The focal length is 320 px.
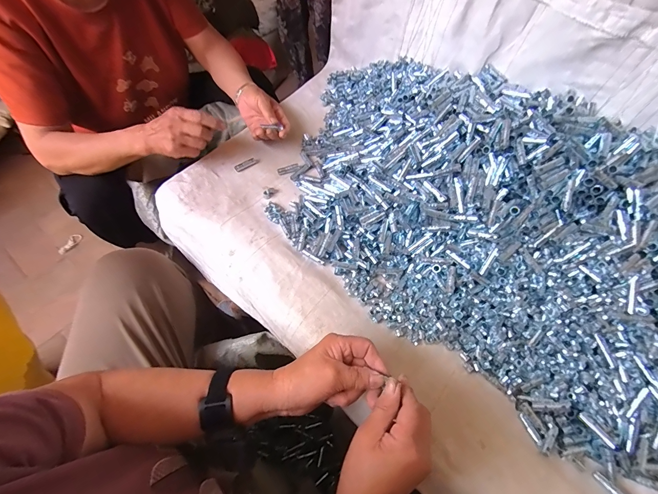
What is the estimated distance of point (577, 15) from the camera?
0.430 m

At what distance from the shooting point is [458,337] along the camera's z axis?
1.541ft

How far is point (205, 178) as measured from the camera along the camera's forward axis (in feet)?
1.907

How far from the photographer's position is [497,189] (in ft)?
1.573

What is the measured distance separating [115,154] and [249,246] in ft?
0.974

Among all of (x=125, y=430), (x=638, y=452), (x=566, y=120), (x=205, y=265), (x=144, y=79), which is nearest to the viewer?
(x=125, y=430)

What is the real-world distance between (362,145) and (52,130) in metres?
0.544

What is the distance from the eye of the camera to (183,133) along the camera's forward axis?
53.6 cm

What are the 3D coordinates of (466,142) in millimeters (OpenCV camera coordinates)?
(210, -160, 496)

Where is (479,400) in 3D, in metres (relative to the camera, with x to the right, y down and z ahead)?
(0.200, 0.204, 0.431)

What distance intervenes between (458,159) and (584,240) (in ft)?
0.654

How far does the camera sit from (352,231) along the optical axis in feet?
1.739

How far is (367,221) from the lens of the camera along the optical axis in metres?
0.515

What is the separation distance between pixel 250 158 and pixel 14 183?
937 mm

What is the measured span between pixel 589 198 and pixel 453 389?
1.034 ft

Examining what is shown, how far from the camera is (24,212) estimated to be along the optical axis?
101.2 cm

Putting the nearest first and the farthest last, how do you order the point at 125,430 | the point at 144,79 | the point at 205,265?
the point at 125,430 → the point at 205,265 → the point at 144,79

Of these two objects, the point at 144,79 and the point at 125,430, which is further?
the point at 144,79

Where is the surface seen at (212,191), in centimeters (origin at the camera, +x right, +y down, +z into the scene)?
(-20.8, -9.8, 57.5)

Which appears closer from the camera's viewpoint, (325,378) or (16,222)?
(325,378)

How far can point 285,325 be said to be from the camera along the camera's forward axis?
0.480m

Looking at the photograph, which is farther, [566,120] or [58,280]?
[58,280]

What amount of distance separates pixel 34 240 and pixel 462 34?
48.96 inches
